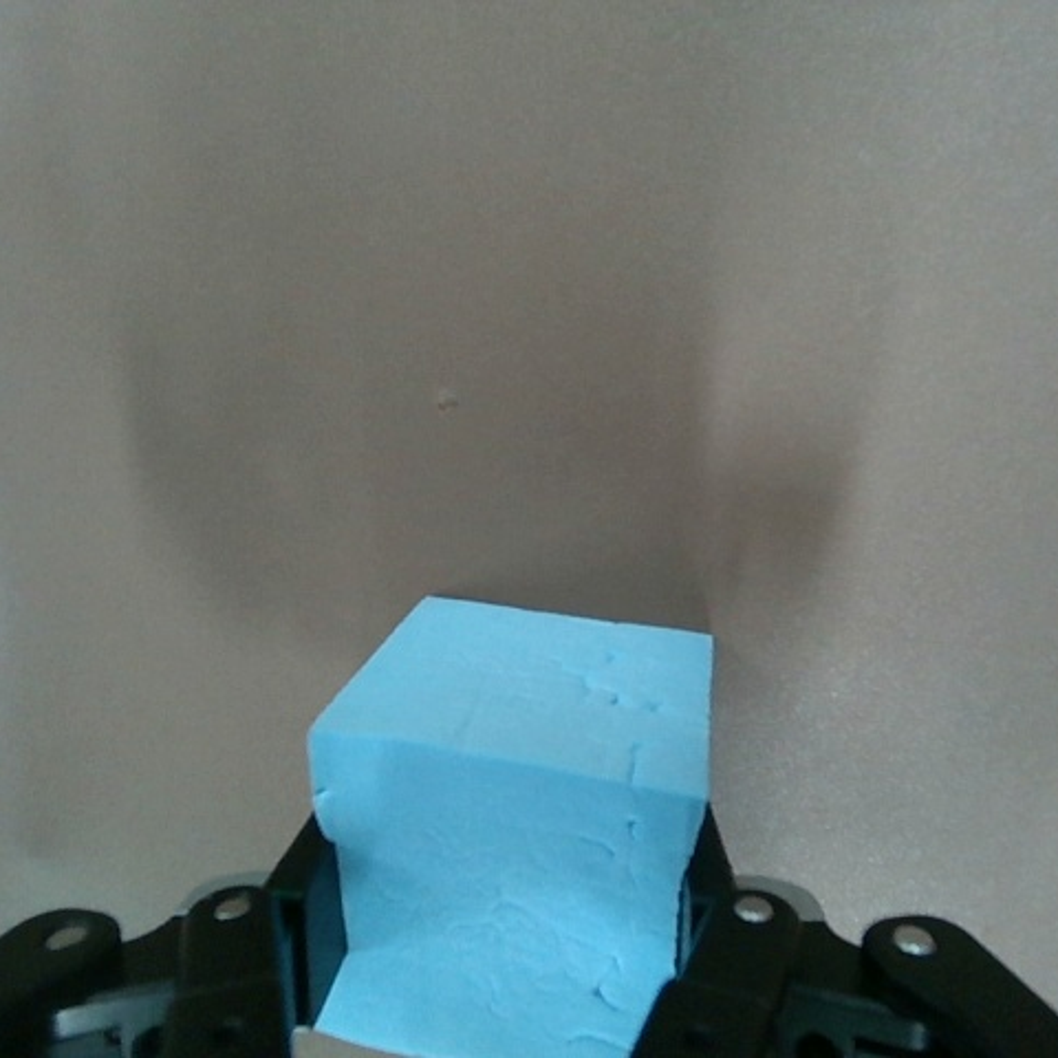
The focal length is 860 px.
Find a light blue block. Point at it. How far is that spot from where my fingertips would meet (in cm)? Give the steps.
Where the fingertips would meet: at (515, 861), depth ≈ 16.4 cm
Light blue block: at (510, 761), depth ≈ 12.5 cm
Forward = object depth − fingertip depth = 12.5 − 16.4 = -3.9 cm
Right of the fingertips ≈ 0.2 cm
Down from the fingertips ≈ -3.0 cm
Straight-line distance = √(forward² + right² + down²) = √((-3.9)² + 0.2² + (-3.0)²) = 4.9 cm
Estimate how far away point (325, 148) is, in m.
0.160
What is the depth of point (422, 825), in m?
0.131
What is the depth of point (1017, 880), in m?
0.174
